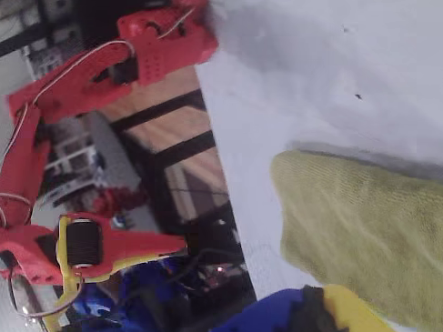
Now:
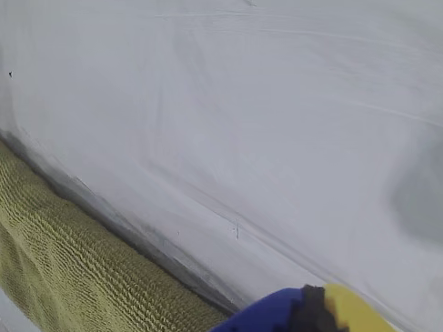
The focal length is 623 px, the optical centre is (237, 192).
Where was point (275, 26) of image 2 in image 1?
out of view
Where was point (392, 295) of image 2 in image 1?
out of view
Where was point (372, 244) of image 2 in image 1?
out of view
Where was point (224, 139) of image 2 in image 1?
out of view
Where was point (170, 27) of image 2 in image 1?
out of view
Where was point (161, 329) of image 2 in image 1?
out of view
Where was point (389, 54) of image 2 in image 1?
out of view
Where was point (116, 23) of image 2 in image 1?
out of view
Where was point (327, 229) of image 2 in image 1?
out of view
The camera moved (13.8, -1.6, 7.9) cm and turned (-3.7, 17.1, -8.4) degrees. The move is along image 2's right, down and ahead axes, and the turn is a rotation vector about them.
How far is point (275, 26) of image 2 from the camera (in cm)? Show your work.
In image 1: out of view, so can't triangulate
Estimated depth: about 18.5 cm
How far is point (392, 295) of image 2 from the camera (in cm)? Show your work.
In image 1: out of view, so can't triangulate
Estimated depth: about 18.3 cm
